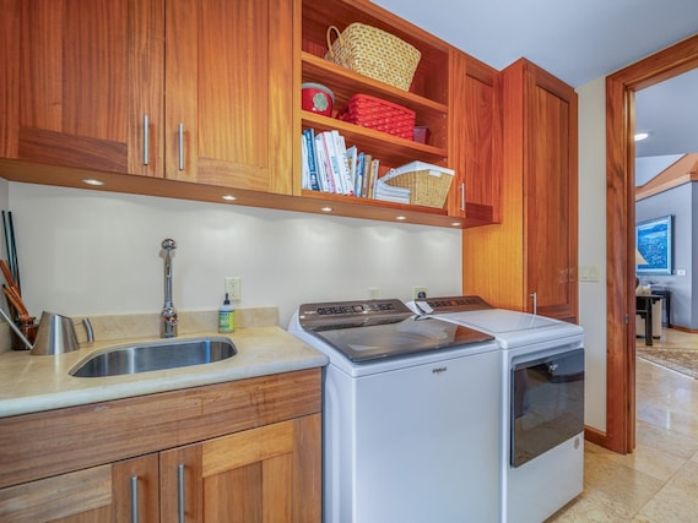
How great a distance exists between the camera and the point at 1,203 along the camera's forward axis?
1.11m

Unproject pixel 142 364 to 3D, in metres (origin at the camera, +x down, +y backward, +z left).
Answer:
(0.41, -1.23, 0.82)

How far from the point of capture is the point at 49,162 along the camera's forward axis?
931 millimetres

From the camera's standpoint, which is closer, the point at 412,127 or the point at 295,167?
the point at 295,167

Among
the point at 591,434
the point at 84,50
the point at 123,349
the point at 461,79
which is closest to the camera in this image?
the point at 84,50

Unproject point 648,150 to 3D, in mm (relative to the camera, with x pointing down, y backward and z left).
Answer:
(-1282, -3499, -3439)

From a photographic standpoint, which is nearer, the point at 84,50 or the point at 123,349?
the point at 84,50

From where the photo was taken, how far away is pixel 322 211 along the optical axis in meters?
1.66

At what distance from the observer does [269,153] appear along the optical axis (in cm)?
122

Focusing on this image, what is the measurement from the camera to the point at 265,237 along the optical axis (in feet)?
5.20

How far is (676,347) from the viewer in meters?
4.42

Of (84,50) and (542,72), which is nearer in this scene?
(84,50)

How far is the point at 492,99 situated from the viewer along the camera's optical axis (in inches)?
75.2

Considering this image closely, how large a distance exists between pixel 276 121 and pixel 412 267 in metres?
1.22

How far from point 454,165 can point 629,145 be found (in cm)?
126

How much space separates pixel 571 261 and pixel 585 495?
1356mm

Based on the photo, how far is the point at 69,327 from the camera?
1113 mm

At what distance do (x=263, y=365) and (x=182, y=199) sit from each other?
91 cm

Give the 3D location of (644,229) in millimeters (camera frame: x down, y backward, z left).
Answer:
(-661, -6318, -6134)

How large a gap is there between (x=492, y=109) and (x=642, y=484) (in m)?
2.30

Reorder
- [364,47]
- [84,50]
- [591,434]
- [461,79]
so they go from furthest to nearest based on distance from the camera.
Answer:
[591,434] → [461,79] → [364,47] → [84,50]

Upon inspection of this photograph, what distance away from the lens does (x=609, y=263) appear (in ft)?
6.49

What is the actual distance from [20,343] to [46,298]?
18 centimetres
